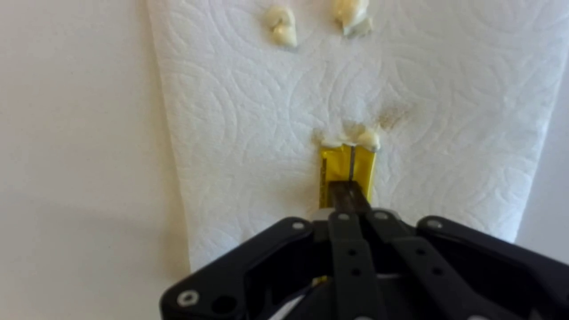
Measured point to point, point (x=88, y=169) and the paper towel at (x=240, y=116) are 0.089 m apart.
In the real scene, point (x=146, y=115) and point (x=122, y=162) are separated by 0.030 m, point to point.
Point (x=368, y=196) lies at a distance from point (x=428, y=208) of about 0.033 m.
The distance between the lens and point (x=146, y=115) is 0.165 m.
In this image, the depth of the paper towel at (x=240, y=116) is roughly 0.161 m.
